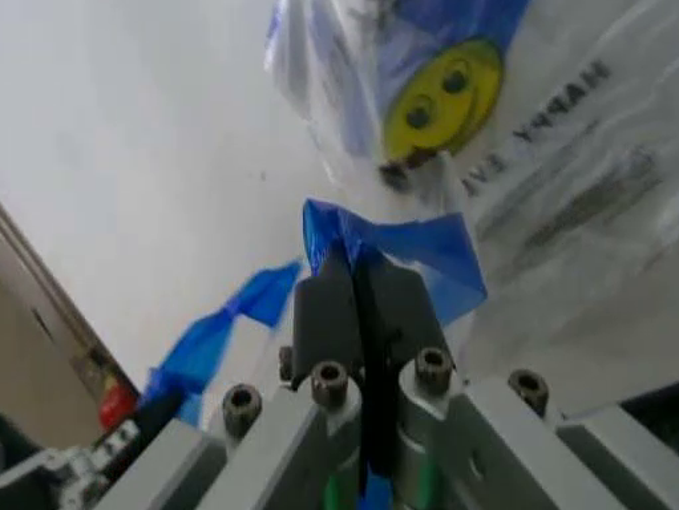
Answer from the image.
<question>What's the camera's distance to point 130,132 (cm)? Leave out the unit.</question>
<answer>59.5</answer>
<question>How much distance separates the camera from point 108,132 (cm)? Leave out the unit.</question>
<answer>61.1</answer>
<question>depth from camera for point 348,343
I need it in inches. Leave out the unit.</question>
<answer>3.9</answer>
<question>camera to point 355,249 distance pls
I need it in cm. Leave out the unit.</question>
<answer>13.2</answer>
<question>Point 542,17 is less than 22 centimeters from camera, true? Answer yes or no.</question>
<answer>No</answer>
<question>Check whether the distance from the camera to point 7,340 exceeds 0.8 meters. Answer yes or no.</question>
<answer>Yes</answer>
